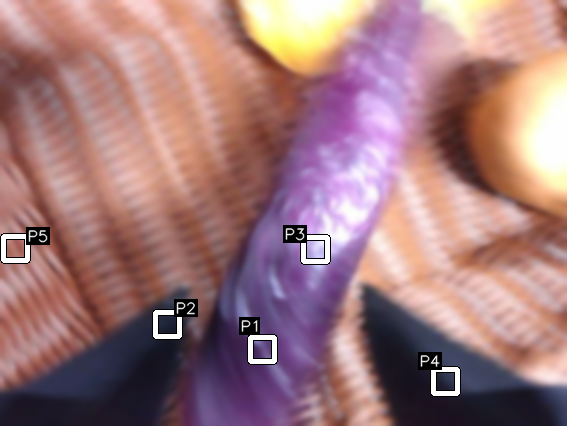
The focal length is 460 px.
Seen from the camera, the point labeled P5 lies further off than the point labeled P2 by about 73 mm.
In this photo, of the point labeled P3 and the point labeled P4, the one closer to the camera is the point labeled P4.
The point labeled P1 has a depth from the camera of 101 mm.
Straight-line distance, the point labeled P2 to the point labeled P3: 37 mm.
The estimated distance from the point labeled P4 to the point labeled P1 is 38 mm.
